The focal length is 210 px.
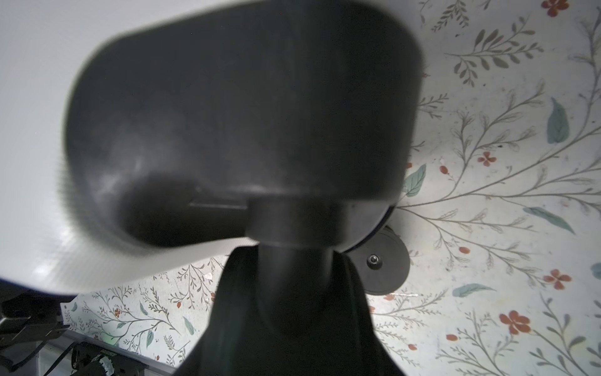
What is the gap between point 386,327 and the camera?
219 millimetres

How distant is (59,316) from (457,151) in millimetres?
448

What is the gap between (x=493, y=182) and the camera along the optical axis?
0.19m

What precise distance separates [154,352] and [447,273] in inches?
17.75

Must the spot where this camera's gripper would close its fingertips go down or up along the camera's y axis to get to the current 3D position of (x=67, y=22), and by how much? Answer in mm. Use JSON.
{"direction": "up", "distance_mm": 85}

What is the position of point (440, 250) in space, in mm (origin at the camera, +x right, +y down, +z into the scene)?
(144, 60, 200)

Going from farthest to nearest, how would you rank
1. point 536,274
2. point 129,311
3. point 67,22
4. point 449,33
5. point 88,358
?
point 88,358 → point 129,311 → point 449,33 → point 536,274 → point 67,22

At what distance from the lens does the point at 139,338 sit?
371 millimetres

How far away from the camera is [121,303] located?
1.283 feet

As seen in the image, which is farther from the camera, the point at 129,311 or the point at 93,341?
the point at 93,341

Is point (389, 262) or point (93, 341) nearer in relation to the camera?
point (389, 262)

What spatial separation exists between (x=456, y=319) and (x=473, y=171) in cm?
12.9

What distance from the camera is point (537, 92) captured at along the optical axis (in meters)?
0.17

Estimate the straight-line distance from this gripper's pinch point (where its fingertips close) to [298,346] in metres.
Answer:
0.04

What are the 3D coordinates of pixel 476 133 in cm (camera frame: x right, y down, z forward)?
(17.0, -4.3, 19.0)

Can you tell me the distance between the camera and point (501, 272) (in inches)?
7.21

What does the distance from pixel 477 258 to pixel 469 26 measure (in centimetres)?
19.8

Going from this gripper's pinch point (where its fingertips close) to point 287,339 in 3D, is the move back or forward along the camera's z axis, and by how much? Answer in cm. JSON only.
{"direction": "back", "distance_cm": 3.7}

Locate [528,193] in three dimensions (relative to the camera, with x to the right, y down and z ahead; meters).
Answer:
(0.201, 0.008, 0.177)

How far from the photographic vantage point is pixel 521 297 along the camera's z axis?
0.18m

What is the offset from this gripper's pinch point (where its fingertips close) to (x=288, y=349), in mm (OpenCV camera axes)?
(1, -9, -38)

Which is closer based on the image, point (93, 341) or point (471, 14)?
point (471, 14)

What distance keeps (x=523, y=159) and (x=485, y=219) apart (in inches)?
2.17

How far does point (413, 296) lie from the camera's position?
0.21 meters

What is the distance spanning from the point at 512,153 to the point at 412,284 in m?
0.14

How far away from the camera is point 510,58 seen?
182mm

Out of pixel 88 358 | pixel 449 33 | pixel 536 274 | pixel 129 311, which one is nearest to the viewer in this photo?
pixel 536 274
